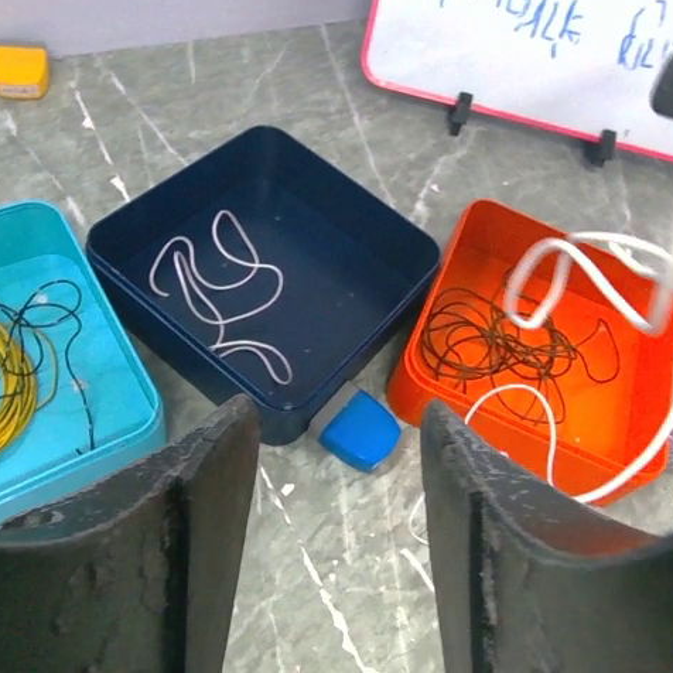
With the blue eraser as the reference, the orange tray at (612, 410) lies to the right in the picture.
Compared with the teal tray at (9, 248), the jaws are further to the right in the image.
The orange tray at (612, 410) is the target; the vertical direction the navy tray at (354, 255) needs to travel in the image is down.
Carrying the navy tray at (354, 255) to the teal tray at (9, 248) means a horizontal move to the left in the frame.
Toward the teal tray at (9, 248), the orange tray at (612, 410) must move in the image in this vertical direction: up.
